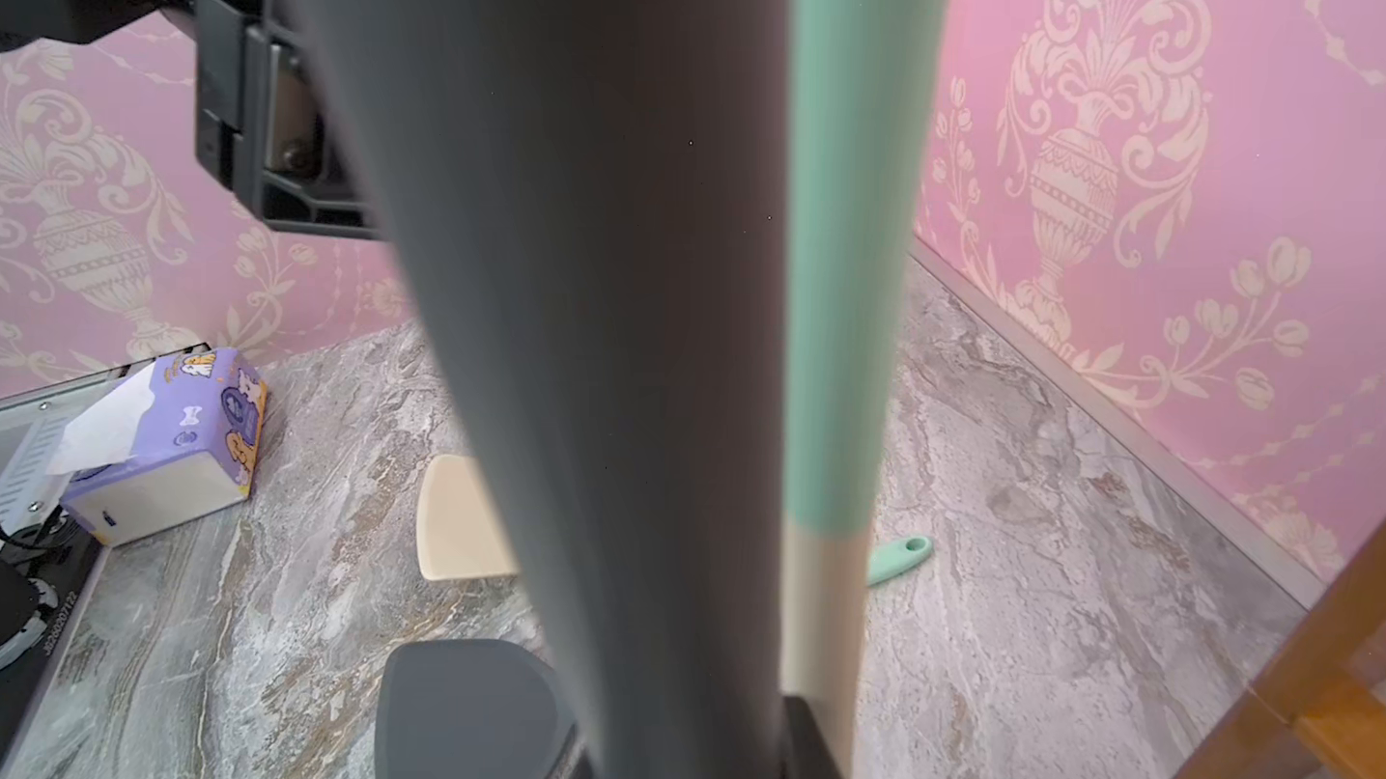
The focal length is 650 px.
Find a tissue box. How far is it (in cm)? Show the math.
Position in the image: (183, 416)
Endpoints: (137, 371), (190, 519)
Span in the image = √((190 − 137)² + (519 − 371)²) = 157 px
Actual span ≈ 12.2 cm
Distance from the camera = focal length × actual span ÷ span in the image = 650 × 12.2 ÷ 157 = 50.5 cm
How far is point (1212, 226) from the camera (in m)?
0.38
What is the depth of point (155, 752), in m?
0.37
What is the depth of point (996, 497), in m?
0.43
